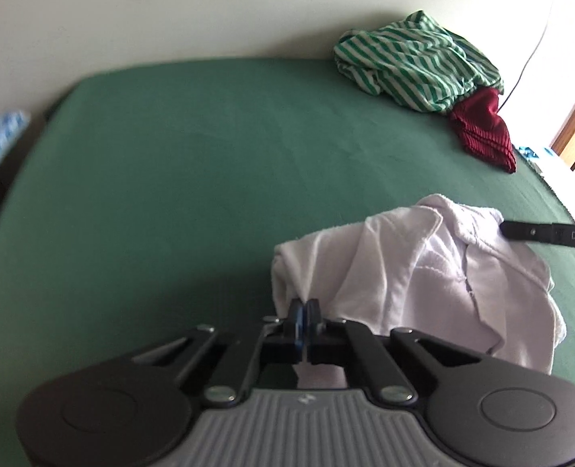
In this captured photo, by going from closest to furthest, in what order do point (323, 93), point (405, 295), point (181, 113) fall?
point (405, 295) < point (181, 113) < point (323, 93)

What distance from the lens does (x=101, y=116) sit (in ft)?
1.028

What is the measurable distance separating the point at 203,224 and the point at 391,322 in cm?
15.4

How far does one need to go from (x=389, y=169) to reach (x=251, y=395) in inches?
11.53

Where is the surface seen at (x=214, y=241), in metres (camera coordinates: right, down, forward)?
(-0.053, 0.006, 0.217)

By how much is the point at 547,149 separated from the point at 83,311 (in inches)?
56.74

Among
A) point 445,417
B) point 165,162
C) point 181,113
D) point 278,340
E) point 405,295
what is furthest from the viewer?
point 181,113

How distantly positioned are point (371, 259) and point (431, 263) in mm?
39

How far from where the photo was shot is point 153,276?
0.191 metres

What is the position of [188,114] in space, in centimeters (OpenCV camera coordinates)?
(-12.0, -14.3, 33.0)

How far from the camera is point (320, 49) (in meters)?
0.517

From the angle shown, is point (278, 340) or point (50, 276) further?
point (50, 276)

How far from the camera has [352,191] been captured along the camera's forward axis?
0.905ft

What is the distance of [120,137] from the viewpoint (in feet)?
0.940

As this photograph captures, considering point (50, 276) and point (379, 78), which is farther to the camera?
point (379, 78)

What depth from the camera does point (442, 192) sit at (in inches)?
11.76

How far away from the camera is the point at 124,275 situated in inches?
7.36

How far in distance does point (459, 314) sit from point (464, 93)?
1.529 ft

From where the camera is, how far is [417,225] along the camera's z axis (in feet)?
0.535

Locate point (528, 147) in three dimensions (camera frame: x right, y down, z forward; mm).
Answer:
(843, -313, 787)

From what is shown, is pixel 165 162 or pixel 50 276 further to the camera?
pixel 165 162

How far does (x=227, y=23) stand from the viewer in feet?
1.424

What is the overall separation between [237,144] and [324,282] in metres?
0.201
